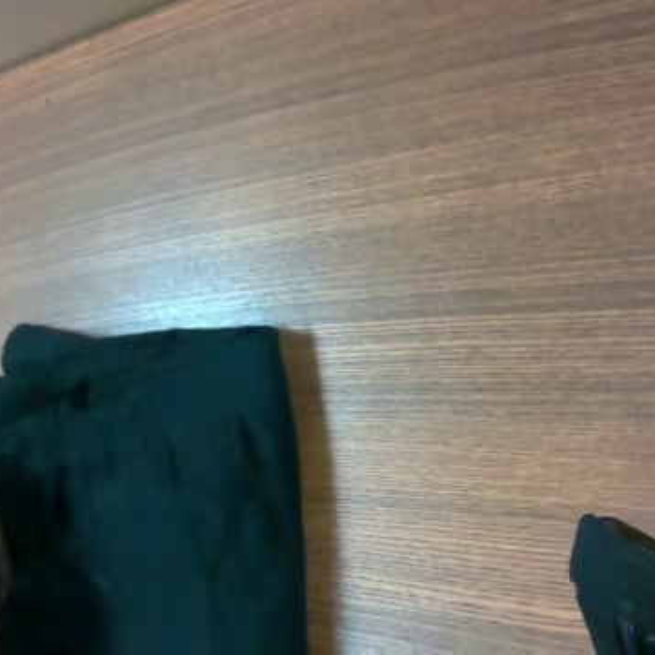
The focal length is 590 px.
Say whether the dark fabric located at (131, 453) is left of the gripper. yes
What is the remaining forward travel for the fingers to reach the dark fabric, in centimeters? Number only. 24.4
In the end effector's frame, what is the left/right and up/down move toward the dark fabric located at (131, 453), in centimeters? left by 11.3, then down by 16.6
